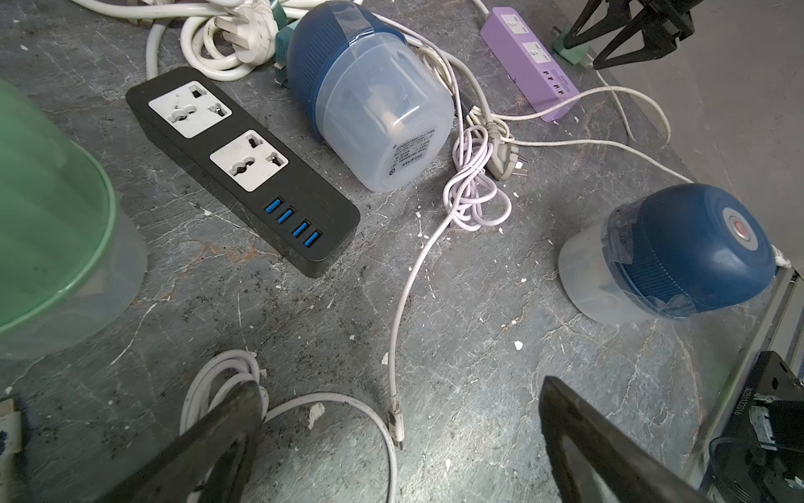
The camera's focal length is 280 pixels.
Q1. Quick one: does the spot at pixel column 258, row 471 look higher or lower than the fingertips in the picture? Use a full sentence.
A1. The spot at pixel column 258, row 471 is lower in the picture.

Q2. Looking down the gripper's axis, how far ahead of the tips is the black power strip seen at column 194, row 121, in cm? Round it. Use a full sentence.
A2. Along the tool axis, the black power strip seen at column 194, row 121 sits beyond the tool tip by 13 cm.

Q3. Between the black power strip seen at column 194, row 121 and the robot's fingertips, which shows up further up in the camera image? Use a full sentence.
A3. The black power strip seen at column 194, row 121 is further up in the camera image.

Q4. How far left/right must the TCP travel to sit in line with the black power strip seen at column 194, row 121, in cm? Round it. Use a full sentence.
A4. Centering the tool tip on the black power strip seen at column 194, row 121 calls for a sideways translation of 13 cm to the left.

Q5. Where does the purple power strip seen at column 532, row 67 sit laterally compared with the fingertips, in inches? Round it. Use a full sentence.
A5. The TCP must translate sideways to align with the purple power strip seen at column 532, row 67, by 7 in to the right.

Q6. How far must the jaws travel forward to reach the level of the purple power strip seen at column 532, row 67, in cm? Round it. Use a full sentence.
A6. The gripper's remaining advance to be level with the purple power strip seen at column 532, row 67 is 35 cm.

